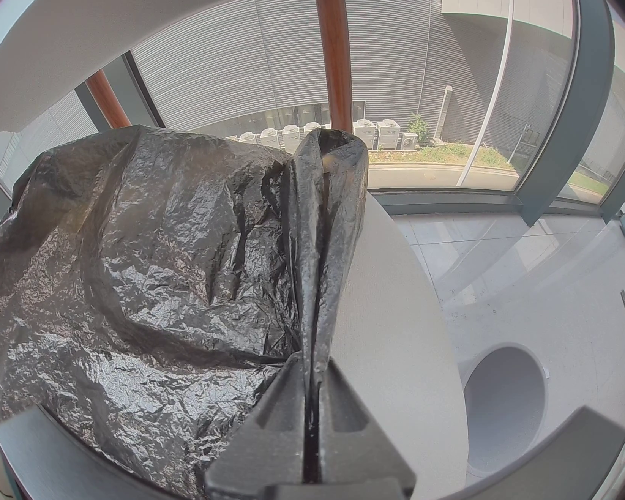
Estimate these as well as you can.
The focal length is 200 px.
Is distance camera to the spot at pixel (x=466, y=355) smaller than 690 millimetres?
Yep.
What's the front-to-back distance from the spot at pixel (x=303, y=103) to the spot at pixel (x=403, y=158), relative to the camera? No need to be exact.
154 millimetres.
Measured from the camera, is the spot at pixel (x=150, y=99) farther than the spot at pixel (x=423, y=164)?
Nope.
Find the distance between the spot at pixel (x=457, y=232) and the camera. No need to be exact.
657 millimetres.
Looking at this photo, what's the depth of the spot at pixel (x=463, y=348)? No need to be exact.
436 millimetres.
